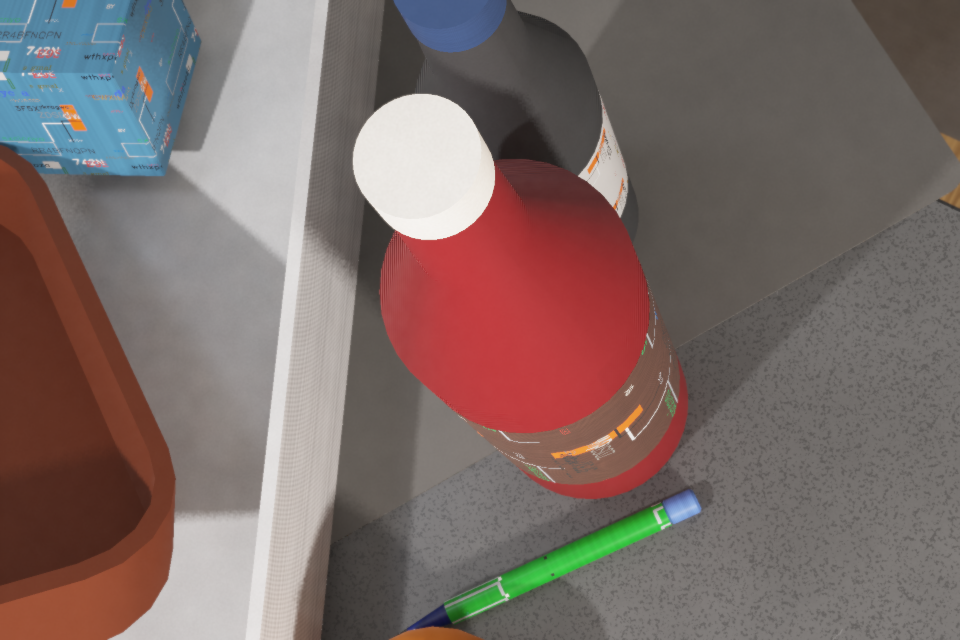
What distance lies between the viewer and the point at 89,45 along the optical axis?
0.669 m

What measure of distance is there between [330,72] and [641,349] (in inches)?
8.02

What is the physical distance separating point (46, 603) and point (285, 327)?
13.3 cm

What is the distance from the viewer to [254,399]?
70.9 cm

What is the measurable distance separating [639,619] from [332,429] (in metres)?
0.140

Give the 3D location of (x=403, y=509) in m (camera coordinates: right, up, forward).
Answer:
(-0.030, -0.075, 0.691)

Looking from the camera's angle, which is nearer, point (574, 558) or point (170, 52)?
point (574, 558)

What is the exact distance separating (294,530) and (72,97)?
7.45 inches

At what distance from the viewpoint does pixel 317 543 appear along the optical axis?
0.675 meters

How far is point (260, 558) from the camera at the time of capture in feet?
2.028

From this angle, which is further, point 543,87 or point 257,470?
point 257,470

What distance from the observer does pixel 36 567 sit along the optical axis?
0.614 meters

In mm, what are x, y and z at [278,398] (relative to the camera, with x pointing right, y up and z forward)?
(-73, -28, 631)

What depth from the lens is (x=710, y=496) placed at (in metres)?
0.669

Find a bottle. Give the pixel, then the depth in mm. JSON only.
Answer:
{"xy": [520, 302], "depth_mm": 462}

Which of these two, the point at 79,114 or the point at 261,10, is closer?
the point at 79,114

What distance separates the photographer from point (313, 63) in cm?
65.9

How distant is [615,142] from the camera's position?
2.057 ft
